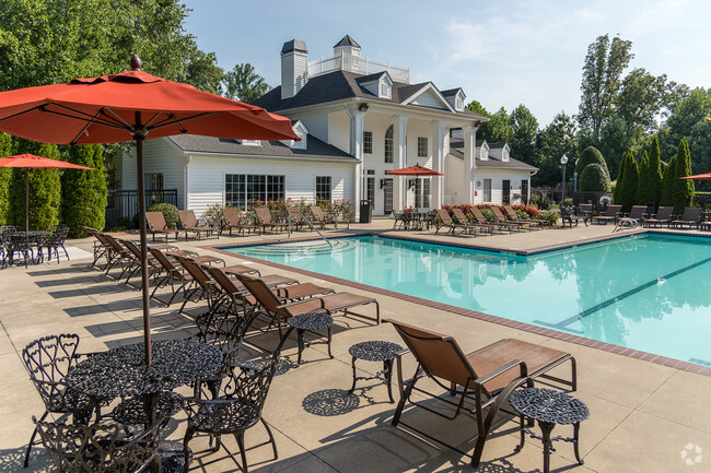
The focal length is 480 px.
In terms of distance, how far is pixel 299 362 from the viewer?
4719mm

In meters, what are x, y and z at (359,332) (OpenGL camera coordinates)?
(0.05, -1.16, -5.76)

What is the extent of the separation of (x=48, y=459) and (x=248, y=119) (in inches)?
106

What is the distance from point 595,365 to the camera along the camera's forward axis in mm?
4777

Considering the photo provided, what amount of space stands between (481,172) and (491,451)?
2766 cm

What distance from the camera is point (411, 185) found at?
26281 millimetres

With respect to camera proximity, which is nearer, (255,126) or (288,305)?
(255,126)

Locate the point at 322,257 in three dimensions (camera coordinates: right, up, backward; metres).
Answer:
(-0.92, -0.57, -13.19)

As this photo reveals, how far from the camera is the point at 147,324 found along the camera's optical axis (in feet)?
9.96

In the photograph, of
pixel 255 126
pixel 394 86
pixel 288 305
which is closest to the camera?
pixel 255 126

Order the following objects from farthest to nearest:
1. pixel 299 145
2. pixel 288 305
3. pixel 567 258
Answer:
pixel 299 145, pixel 567 258, pixel 288 305

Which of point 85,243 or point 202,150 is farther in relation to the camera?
point 202,150

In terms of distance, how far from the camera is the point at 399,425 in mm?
3564

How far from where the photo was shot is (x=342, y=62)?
25781mm

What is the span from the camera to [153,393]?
2.76 metres

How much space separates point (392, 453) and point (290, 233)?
13808mm

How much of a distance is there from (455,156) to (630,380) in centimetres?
2505

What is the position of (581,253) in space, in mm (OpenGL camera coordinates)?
(6944, -538, -14656)

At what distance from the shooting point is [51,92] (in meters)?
2.72

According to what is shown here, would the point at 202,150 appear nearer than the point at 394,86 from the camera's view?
Yes

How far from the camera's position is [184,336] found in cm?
548

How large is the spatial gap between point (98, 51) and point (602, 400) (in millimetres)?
18824

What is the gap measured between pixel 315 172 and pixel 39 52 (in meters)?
10.6
